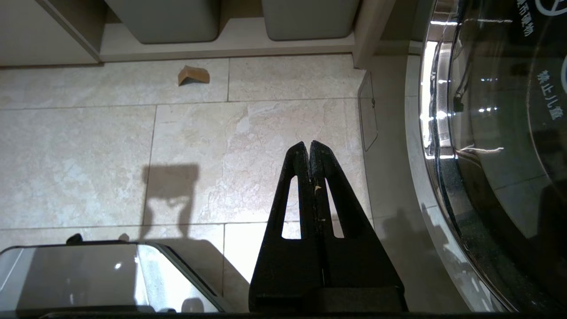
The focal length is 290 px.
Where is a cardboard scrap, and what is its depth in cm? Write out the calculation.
Location: (192, 74)
Edges: (178, 76), (208, 73)
Span in pixels = √((208 - 178)² + (76 - 73)²) = 30 px
True span ≈ 8.2 cm
Depth = focal length × true span / span in pixels = 290 × 8.2 / 30 = 79.3 cm
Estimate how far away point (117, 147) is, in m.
0.760
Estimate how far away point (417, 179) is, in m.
0.409
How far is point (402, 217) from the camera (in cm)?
50.1
